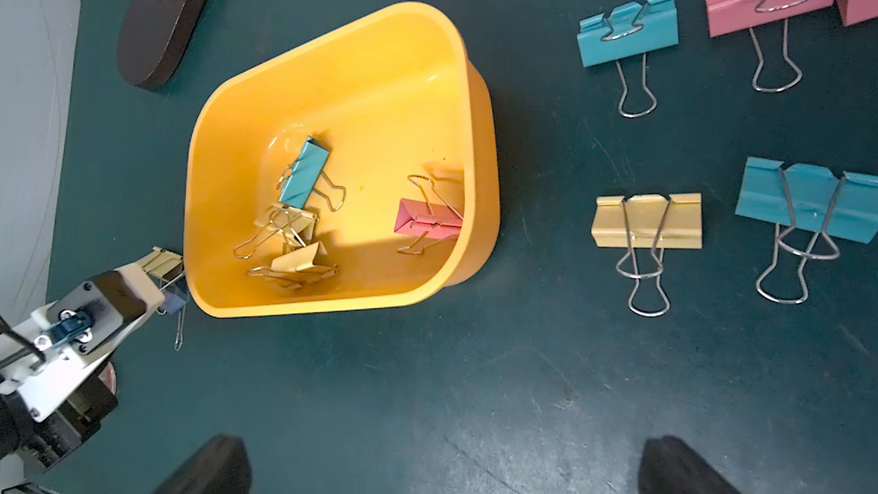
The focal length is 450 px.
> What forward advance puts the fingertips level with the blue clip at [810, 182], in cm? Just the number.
12.9
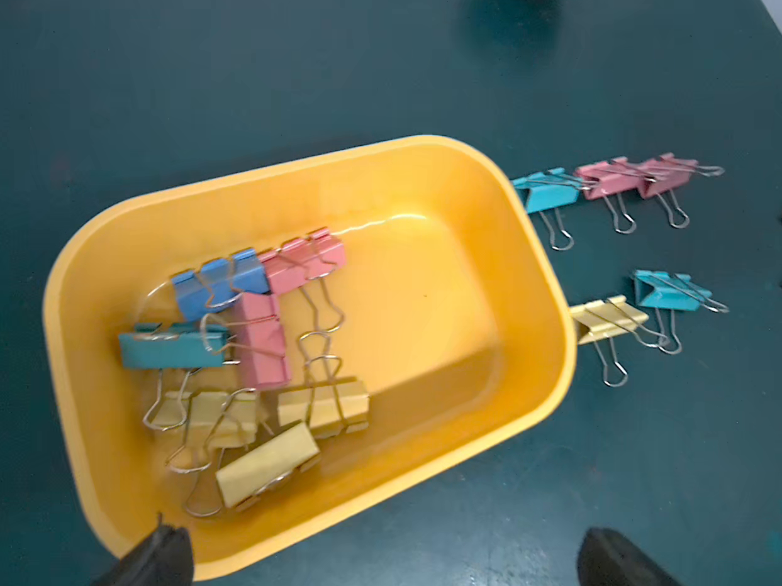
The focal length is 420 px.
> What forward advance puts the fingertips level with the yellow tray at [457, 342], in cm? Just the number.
17.9
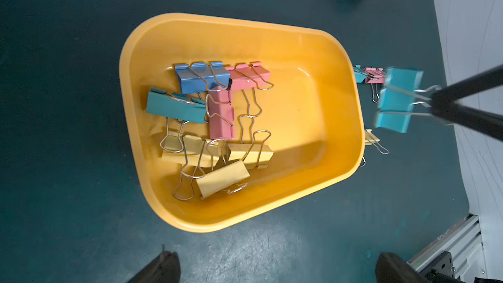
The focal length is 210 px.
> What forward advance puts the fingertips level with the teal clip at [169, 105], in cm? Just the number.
12.3
